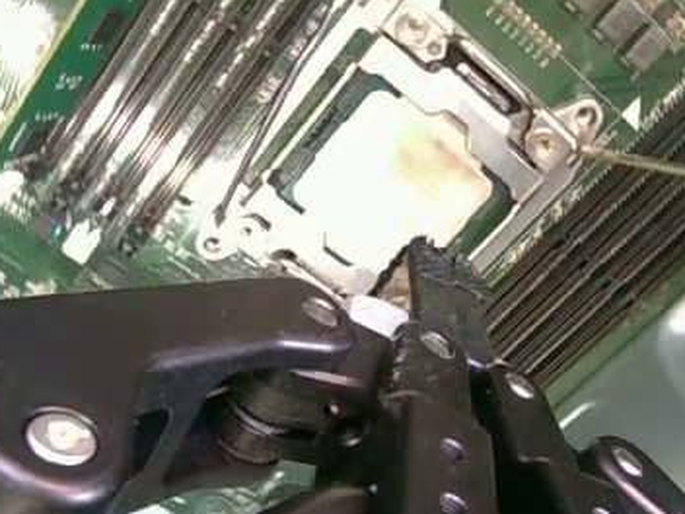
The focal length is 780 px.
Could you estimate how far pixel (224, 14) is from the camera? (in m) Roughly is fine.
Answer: The camera is 0.20 m from pixel (224, 14).
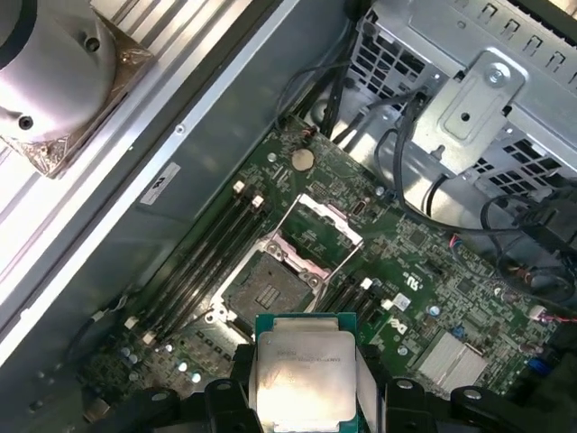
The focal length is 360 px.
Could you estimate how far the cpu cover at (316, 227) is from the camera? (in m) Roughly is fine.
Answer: The camera is 0.32 m from the cpu cover at (316, 227).
